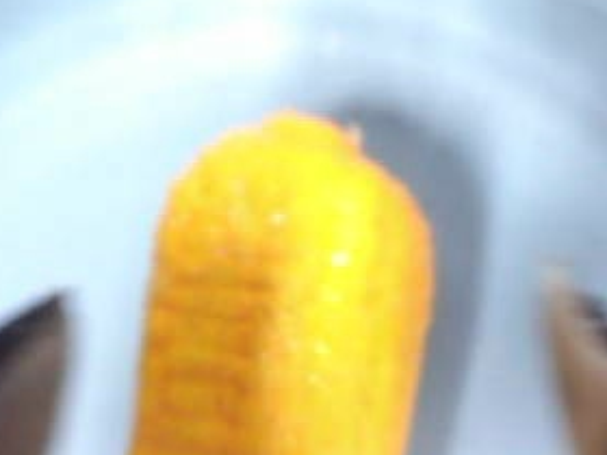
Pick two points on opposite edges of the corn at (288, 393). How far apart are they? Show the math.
True size ≈ 3.7 cm
Endpoints: (140, 371), (412, 412)
Size in pixels = √((412 - 140)² + (412 - 371)²) = 275 px
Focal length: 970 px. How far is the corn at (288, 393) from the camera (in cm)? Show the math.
Distance = focal length × true size / size in pixels = 970 × 3.7 / 275 = 13.1 cm
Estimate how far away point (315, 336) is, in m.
0.12
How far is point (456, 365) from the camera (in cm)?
15.7
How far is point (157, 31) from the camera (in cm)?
16.7
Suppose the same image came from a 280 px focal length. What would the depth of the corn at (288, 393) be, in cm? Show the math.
Distance = focal length × true size / size in pixels = 280 × 3.7 / 275 = 3.8 cm
